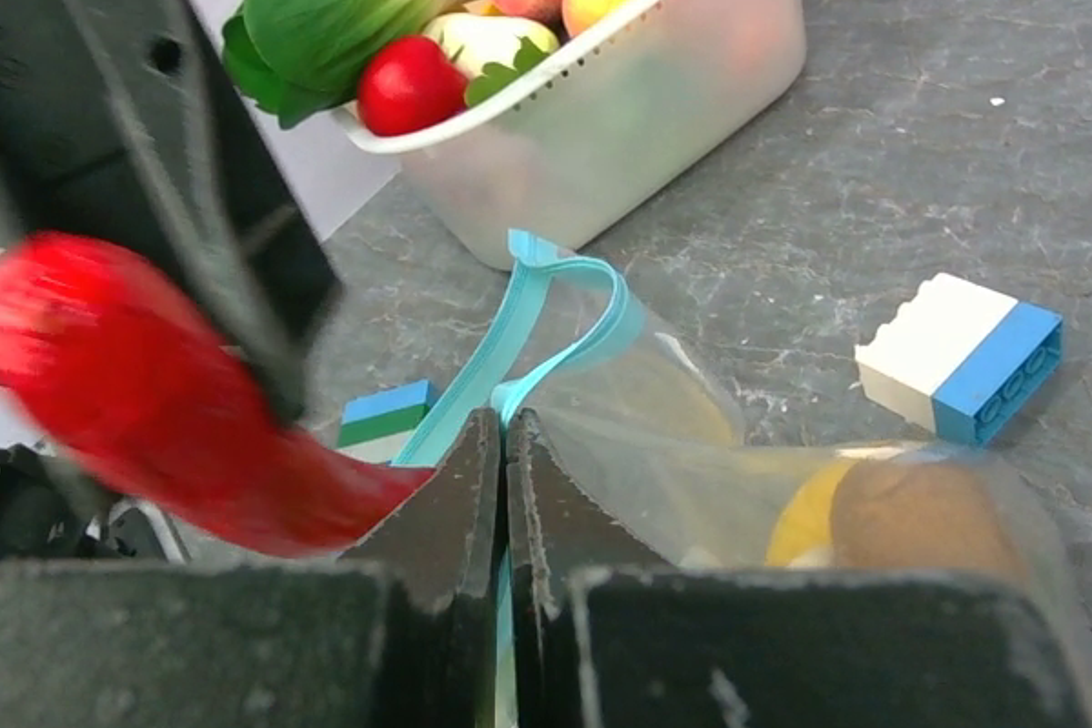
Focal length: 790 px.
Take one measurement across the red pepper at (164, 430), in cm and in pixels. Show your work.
Actual size ≈ 2.4 cm
Endpoints: (120, 490), (225, 349)
Size in pixels = √((225 - 120)² + (490 - 349)²) = 176 px
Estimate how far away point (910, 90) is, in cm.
52.1
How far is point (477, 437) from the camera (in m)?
0.126
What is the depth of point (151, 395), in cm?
10.1
